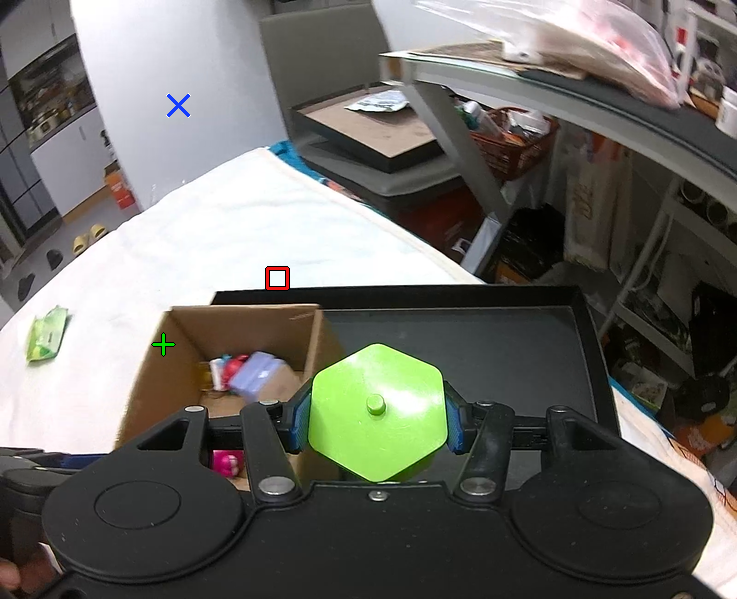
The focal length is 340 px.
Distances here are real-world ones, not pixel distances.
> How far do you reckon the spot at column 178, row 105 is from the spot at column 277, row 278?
Roughly 131.7 centimeters.
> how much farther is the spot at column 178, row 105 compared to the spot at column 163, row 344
It's 86.8 centimeters farther away.
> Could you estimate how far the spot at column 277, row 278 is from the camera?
39.8 centimeters.
